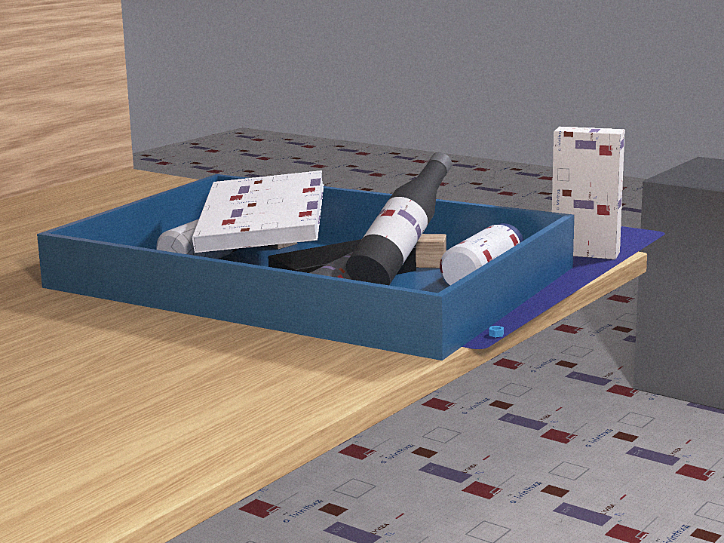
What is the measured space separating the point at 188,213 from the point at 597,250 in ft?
2.04

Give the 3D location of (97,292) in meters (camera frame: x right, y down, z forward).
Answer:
(-0.345, 0.028, 1.657)

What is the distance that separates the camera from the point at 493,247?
1654 millimetres

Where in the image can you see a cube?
[430,250]

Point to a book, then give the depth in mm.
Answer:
[260,212], 1726 mm

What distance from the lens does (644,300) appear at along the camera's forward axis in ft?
12.02

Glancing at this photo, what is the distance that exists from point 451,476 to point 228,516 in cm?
58.2

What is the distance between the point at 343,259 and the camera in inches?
63.37

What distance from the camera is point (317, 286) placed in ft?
4.84

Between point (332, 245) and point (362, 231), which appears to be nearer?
point (332, 245)

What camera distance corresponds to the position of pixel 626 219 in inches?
222.08

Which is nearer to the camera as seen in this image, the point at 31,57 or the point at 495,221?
the point at 495,221

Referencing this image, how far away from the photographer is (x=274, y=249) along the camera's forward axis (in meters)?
1.85

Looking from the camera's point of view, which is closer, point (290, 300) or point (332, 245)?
point (290, 300)

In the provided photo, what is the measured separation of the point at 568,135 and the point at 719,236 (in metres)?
1.86

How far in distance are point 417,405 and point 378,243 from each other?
7.110 ft

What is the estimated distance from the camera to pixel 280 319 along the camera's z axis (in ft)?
4.97

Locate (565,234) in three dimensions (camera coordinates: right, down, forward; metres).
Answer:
(0.273, -0.050, 1.703)

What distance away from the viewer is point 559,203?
5.848ft
